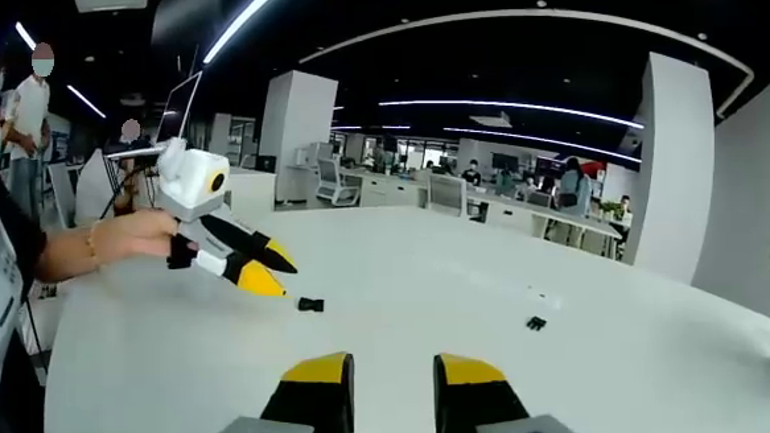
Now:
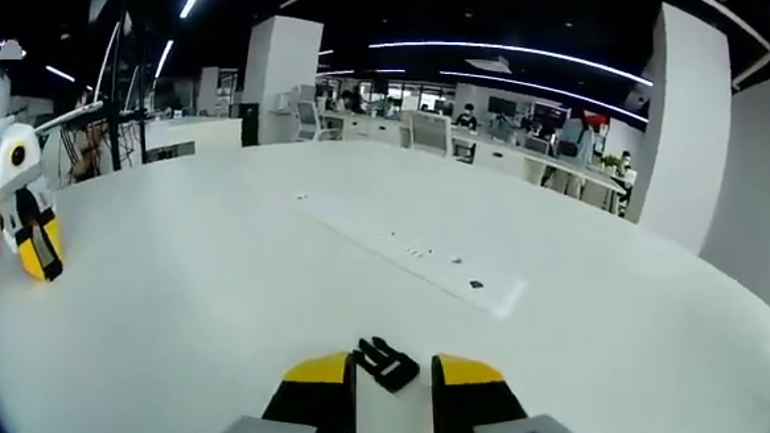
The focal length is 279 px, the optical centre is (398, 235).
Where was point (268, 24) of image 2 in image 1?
[286, 78]
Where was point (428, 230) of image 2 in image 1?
[507, 275]
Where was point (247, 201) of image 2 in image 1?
[392, 257]
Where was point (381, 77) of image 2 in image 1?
[387, 133]
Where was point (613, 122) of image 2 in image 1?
[610, 166]
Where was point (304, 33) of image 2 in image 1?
[320, 89]
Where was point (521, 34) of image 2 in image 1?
[522, 92]
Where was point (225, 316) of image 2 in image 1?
[454, 315]
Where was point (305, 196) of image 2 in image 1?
[425, 255]
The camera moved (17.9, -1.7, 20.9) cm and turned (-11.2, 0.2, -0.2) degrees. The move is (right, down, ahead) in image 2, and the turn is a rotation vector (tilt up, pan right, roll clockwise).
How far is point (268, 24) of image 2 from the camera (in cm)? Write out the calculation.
Same point in image 1: (286, 78)
Lens distortion: too large to triangulate
Depth: about 333.3 cm
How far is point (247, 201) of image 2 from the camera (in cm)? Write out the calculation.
Same point in image 1: (392, 257)
Lens distortion: too large to triangulate
Depth: about 31.7 cm
